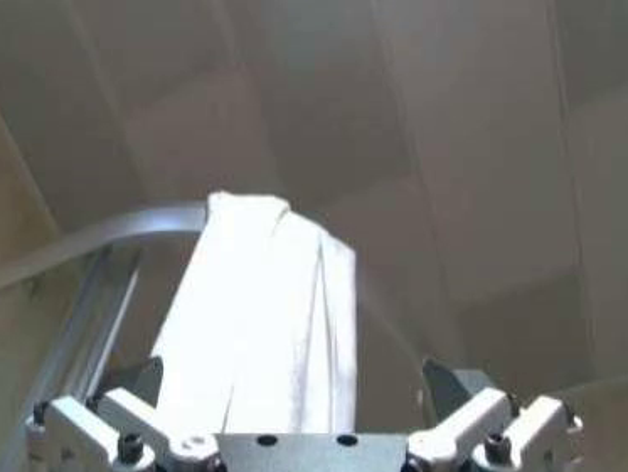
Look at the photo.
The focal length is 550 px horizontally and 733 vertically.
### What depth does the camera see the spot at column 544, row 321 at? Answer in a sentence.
Looking through the camera, the spot at column 544, row 321 is about 136.1 centimeters away.

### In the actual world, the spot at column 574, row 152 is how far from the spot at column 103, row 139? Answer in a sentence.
The 3D distance between the spot at column 574, row 152 and the spot at column 103, row 139 comes to 102.4 centimeters.

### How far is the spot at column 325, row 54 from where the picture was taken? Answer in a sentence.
Looking through the camera, the spot at column 325, row 54 is about 111.2 centimeters away.

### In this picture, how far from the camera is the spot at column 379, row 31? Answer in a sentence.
The distance from the camera to the spot at column 379, row 31 is 108.8 centimeters.

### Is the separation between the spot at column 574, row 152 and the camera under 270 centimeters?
yes

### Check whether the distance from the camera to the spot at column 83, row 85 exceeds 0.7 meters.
yes

